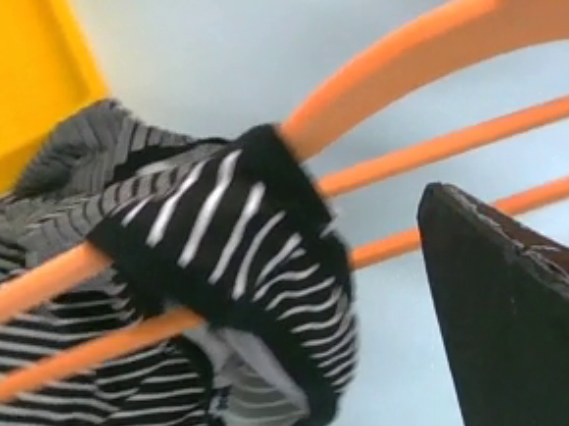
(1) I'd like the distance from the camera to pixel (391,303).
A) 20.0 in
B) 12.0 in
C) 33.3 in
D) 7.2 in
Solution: A
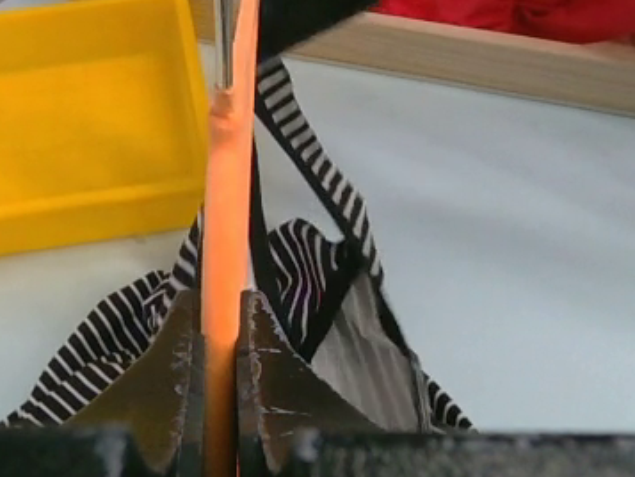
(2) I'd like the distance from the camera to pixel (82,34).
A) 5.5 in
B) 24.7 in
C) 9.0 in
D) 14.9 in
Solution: B
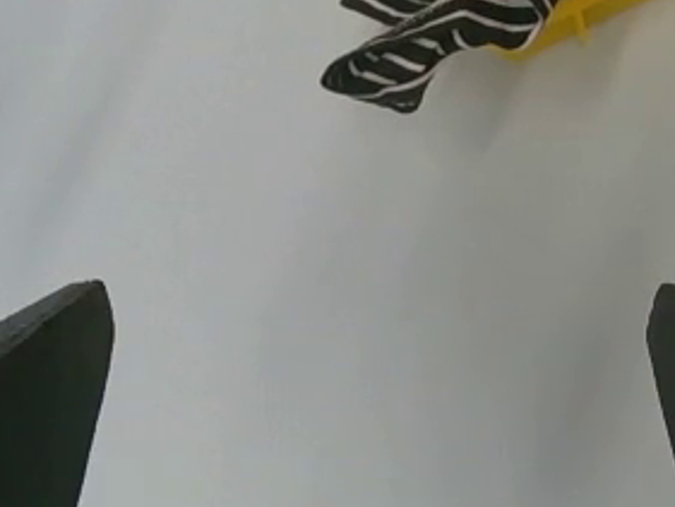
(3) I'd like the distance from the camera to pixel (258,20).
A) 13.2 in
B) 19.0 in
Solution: B
